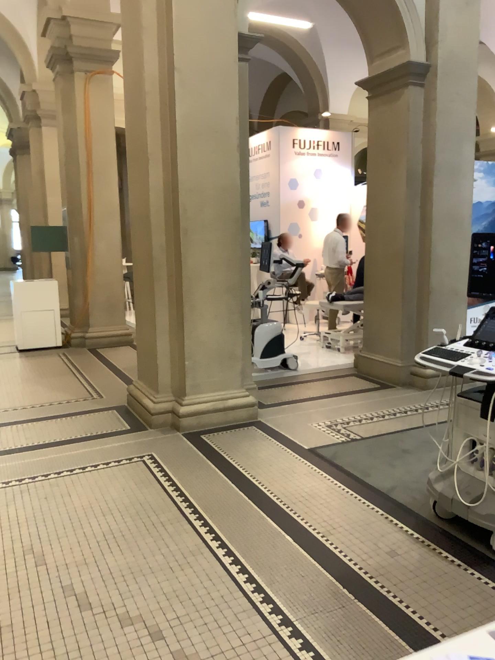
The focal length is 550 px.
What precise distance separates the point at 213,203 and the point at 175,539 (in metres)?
2.63

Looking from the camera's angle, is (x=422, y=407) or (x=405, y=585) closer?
(x=405, y=585)

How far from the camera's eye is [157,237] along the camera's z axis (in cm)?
448

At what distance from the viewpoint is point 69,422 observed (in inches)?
183

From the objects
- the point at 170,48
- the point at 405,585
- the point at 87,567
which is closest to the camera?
the point at 405,585

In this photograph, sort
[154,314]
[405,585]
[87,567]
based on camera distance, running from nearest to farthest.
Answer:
[405,585] → [87,567] → [154,314]

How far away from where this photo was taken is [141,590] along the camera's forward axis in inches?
96.8

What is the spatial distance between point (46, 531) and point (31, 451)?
1235mm

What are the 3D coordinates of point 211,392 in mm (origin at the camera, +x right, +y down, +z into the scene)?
(-317, 544, 4703)

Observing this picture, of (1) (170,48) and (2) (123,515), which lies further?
(1) (170,48)

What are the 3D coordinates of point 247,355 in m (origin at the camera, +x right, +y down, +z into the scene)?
(-0.01, 0.24, 4.82)

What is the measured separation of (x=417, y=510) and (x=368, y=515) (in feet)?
0.97

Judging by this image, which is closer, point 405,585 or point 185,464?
point 405,585

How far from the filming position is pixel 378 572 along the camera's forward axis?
2.55 metres

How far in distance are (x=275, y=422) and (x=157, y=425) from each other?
3.24 feet

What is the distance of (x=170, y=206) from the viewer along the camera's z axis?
4.33 metres

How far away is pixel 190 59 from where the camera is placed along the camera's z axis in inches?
166

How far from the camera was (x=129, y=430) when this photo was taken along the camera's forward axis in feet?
14.7

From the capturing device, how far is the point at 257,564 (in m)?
2.63

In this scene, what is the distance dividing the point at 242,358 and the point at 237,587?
2.48m

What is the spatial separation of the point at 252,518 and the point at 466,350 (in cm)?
146

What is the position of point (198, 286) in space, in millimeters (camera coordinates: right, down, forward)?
(-408, -342, 4500)

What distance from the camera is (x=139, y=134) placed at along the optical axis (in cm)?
455
